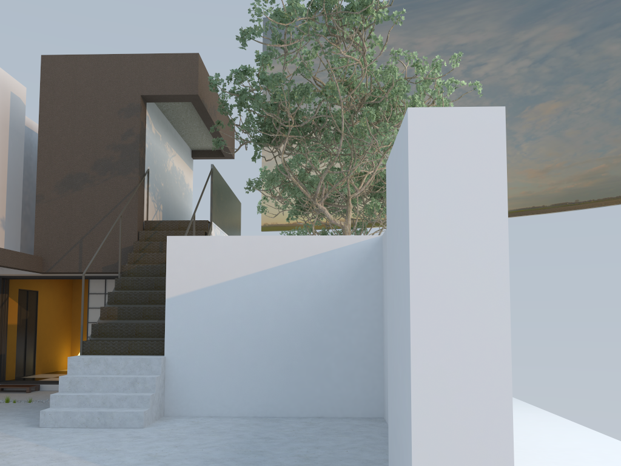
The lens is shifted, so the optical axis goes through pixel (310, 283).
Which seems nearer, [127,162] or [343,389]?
[343,389]

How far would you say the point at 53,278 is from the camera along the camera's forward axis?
9716mm

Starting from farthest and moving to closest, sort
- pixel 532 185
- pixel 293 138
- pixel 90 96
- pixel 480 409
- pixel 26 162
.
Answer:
pixel 532 185 → pixel 26 162 → pixel 90 96 → pixel 293 138 → pixel 480 409

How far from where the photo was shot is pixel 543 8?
717 inches

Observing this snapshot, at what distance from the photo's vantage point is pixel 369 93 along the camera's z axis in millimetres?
8104

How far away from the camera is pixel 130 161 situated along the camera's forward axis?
905 centimetres

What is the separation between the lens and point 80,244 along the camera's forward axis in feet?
29.5

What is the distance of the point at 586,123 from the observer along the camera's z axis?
1716 cm

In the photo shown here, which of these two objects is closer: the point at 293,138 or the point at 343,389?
the point at 343,389

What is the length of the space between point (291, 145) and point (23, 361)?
22.1 feet

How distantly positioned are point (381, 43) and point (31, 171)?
29.5 feet

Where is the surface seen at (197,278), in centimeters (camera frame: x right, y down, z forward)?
(-142, -6, 673)

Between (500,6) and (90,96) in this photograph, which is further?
(500,6)

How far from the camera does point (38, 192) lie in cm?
906

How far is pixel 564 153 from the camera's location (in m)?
17.5

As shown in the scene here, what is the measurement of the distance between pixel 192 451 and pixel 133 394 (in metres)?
1.62

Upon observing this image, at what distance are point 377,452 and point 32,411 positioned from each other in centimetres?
471

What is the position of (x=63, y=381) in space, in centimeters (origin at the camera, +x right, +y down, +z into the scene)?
(-291, 116, 632)

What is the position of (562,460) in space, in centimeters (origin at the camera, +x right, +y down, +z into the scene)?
(351, 246, 746)

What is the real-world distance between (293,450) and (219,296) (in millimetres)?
2484

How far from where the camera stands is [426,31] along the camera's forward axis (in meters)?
20.2

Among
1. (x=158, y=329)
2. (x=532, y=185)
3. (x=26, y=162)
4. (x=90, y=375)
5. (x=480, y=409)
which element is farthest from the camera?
(x=532, y=185)

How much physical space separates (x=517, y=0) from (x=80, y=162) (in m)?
16.7
